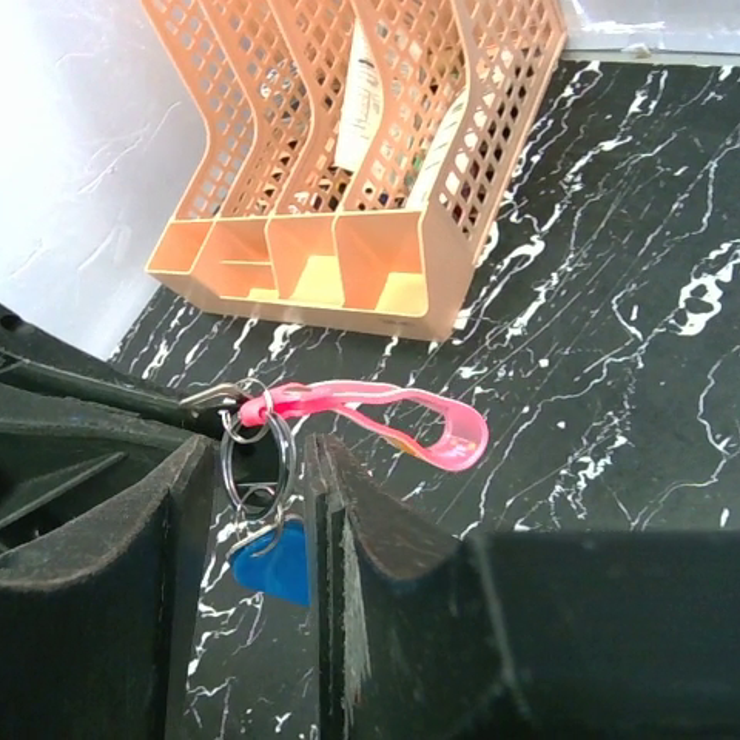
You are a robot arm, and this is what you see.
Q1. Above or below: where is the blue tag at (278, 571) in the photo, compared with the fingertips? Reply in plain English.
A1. In the photo, the blue tag at (278, 571) is below the fingertips.

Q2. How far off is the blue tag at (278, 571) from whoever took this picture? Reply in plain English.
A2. Looks like 15.8 centimetres.

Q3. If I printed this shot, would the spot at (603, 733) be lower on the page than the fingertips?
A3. Yes.

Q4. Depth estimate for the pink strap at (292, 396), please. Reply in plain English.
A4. It's roughly 16.5 centimetres from the lens.

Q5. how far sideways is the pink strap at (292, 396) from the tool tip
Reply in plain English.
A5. Close to 0.9 centimetres to the right.

